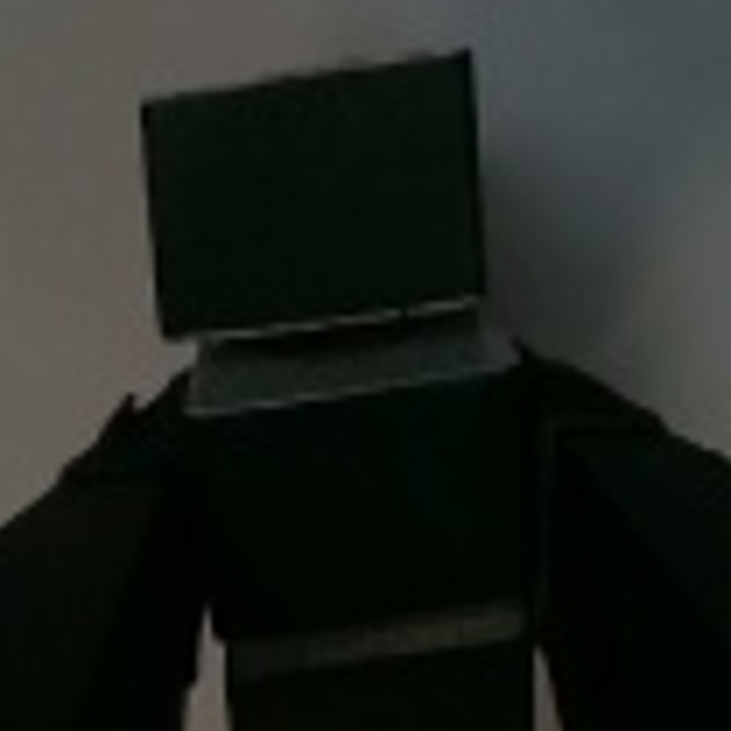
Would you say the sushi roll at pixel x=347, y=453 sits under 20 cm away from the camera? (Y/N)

Y

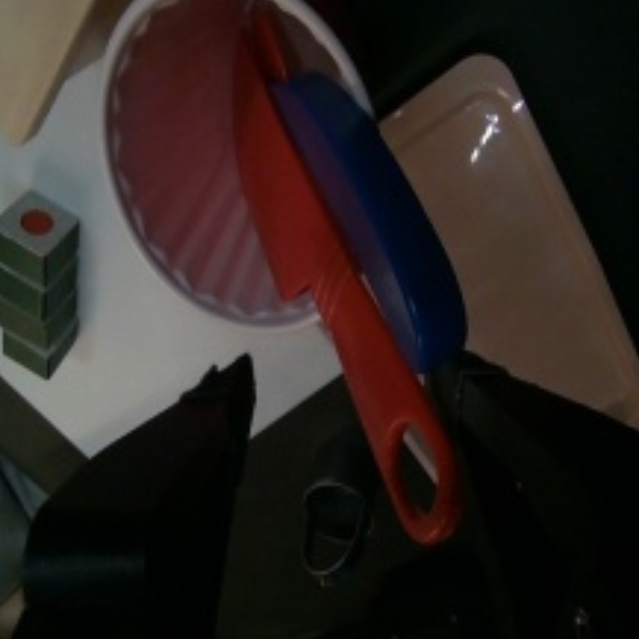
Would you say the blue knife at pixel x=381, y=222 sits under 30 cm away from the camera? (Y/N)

Y

